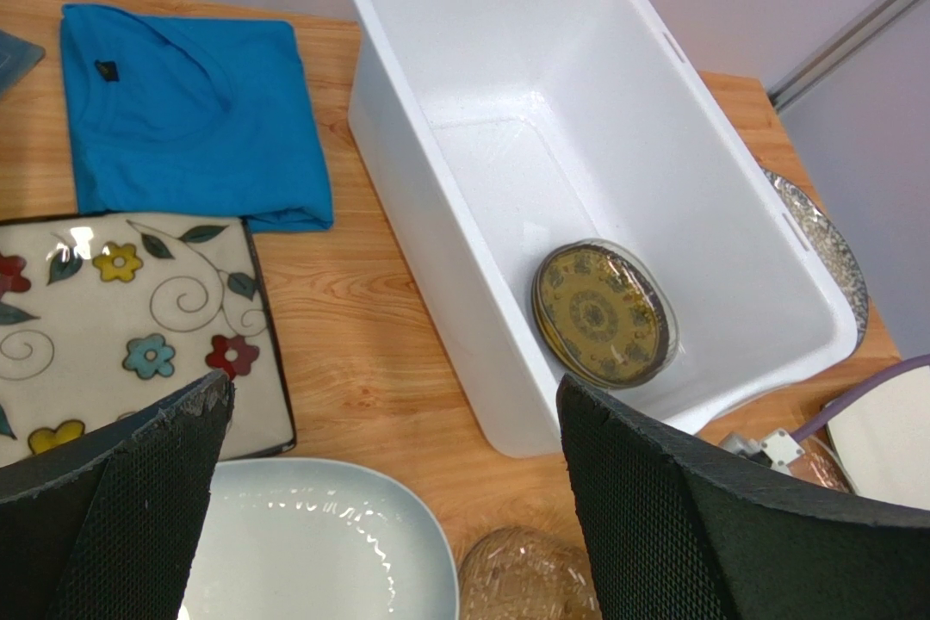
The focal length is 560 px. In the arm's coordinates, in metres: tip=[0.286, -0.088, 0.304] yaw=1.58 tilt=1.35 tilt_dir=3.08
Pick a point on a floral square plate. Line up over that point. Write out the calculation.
Floral square plate: at (109, 304)
Spot straight below the gripper: (278, 513)
Error right in the picture ≈ -0.142 m
Error up in the picture ≈ 0.143 m
Picture right, in the arm's axes = (cos(yaw), sin(yaw)) = (cos(1.58), sin(1.58)) = (-0.009, 1.000)
Picture up, in the arm's axes = (-sin(yaw), cos(yaw)) = (-1.000, -0.009)
Move = error right × picture right + error up × picture up = -0.142 × (-0.009, 1.000) + 0.143 × (-1.000, -0.009) = (-0.142, -0.143) m
Goal = tip + move = (0.286, -0.088) + (-0.142, -0.143) = (0.144, -0.231) m
Distance to move = √((-0.142)² + (-0.143)²) = 0.202 m
Lined up already (within 0.02 m)? 0.202 ≥ 0.02, so no
